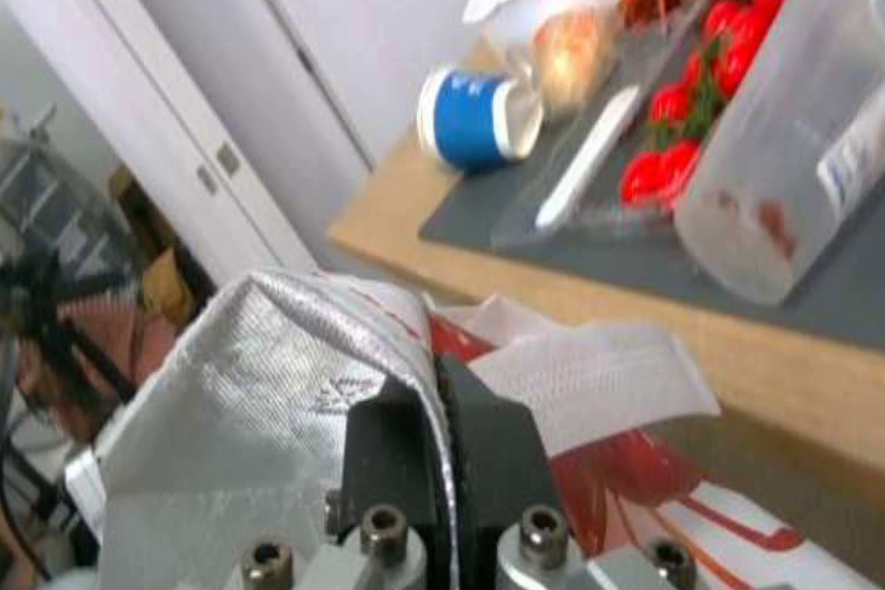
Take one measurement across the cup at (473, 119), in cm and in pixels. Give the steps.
Actual size ≈ 12.7 cm
Endpoints: (417, 113), (540, 128)
Apparent size = √((540 - 417)² + (128 - 113)²) = 124 px
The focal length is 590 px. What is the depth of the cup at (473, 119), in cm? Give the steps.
Depth = focal length · actual size / apparent size = 590 · 12.7 / 124 = 60.4 cm
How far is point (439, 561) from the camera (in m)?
0.099
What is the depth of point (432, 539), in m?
0.098
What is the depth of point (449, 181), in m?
0.698
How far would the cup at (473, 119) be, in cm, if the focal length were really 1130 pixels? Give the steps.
Depth = focal length · actual size / apparent size = 1130 · 12.7 / 124 = 115.7 cm
